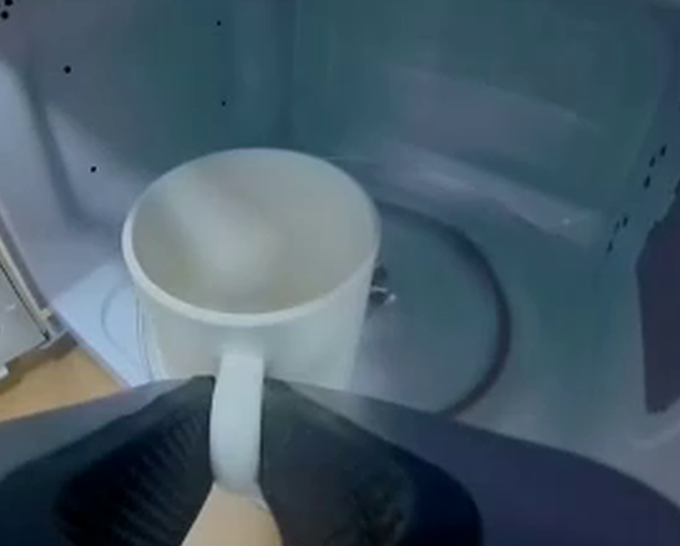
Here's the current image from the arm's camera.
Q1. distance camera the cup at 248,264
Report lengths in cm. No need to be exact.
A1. The camera is 15 centimeters from the cup at 248,264.

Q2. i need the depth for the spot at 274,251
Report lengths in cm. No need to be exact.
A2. Approximately 15 centimeters.

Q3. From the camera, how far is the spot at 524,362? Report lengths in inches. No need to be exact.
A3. About 9 inches.

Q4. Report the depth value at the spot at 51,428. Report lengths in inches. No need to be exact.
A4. Roughly 3 inches.

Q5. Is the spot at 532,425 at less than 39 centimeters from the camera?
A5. yes

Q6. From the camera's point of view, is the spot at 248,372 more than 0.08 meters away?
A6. yes

